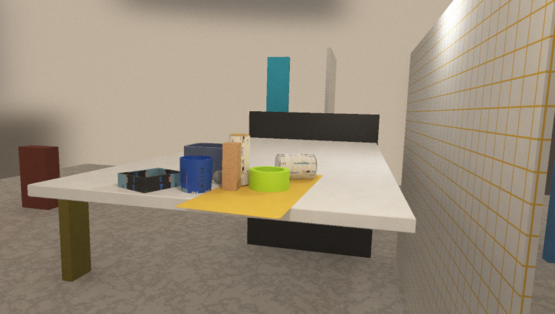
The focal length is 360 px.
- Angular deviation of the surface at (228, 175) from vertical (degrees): 0
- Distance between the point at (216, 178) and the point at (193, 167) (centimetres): 11.6
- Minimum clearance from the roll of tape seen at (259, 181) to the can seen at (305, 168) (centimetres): 3.8
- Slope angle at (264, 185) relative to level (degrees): 90
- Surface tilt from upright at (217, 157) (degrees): 0
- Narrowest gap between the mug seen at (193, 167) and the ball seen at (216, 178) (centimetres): 1.8
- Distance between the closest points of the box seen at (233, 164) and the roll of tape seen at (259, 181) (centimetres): 2.1
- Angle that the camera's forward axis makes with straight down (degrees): 83
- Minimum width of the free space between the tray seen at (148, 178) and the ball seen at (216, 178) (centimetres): 7.1
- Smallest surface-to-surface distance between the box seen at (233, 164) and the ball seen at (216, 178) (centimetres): 2.4
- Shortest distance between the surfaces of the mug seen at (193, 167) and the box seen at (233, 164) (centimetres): 2.3
